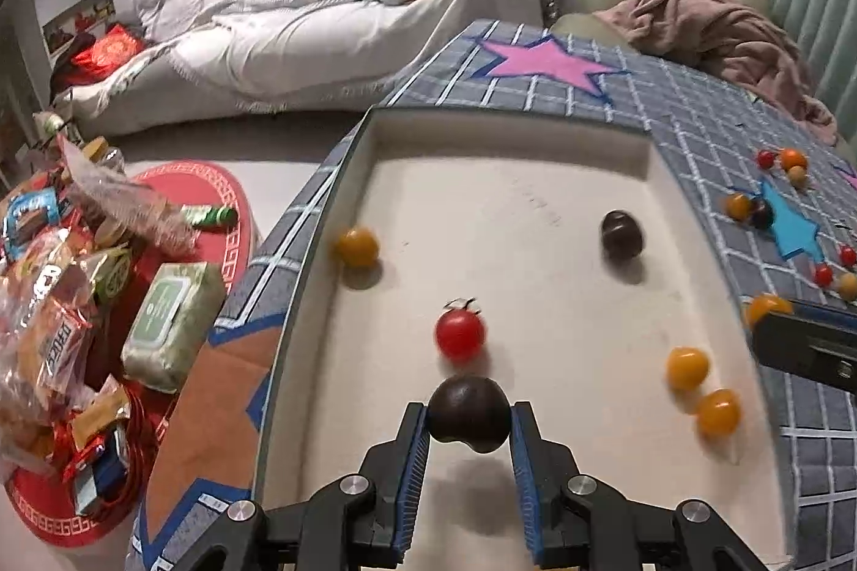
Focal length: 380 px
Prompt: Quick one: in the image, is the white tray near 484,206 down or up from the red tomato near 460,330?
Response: up

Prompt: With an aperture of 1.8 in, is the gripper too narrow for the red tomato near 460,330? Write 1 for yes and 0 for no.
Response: 0

